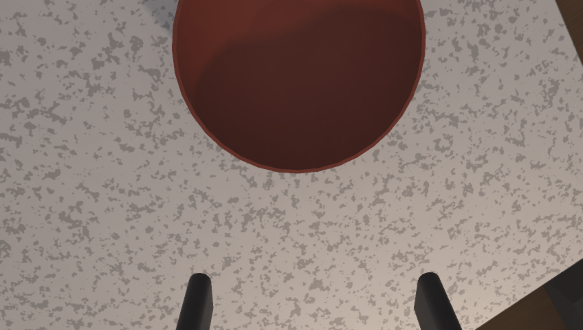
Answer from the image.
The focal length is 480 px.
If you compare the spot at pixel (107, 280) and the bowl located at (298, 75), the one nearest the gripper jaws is the bowl located at (298, 75).
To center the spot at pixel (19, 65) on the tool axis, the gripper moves 22.3 cm to the left and 1.2 cm up.
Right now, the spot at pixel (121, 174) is 31.2 cm from the gripper tips.
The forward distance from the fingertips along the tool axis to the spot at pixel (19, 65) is 25.9 cm.
